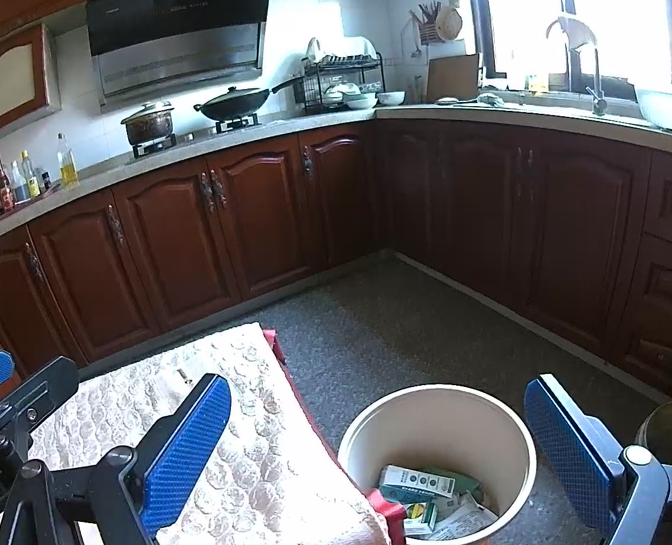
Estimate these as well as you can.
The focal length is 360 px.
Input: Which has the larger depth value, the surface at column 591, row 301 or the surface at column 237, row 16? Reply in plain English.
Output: Of the surface at column 591, row 301 and the surface at column 237, row 16, the camera is farther from the surface at column 237, row 16.
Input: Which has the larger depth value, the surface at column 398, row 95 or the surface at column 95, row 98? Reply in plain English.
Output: Of the surface at column 398, row 95 and the surface at column 95, row 98, the camera is farther from the surface at column 398, row 95.
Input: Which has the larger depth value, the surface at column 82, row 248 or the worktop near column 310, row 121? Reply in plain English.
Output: Of the surface at column 82, row 248 and the worktop near column 310, row 121, the camera is farther from the worktop near column 310, row 121.
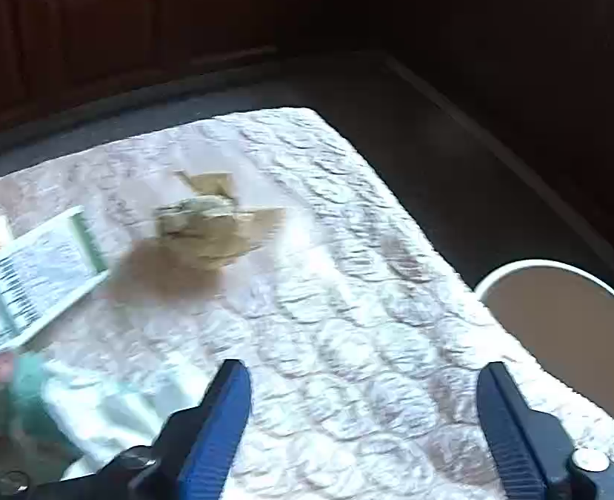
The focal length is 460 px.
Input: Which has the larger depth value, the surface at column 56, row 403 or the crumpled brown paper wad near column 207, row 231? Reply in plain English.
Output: Of the surface at column 56, row 403 and the crumpled brown paper wad near column 207, row 231, the camera is farther from the crumpled brown paper wad near column 207, row 231.
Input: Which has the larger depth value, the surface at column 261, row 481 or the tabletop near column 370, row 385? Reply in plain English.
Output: Of the surface at column 261, row 481 and the tabletop near column 370, row 385, the camera is farther from the tabletop near column 370, row 385.
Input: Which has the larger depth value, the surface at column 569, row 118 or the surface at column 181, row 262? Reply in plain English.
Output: Of the surface at column 569, row 118 and the surface at column 181, row 262, the camera is farther from the surface at column 569, row 118.
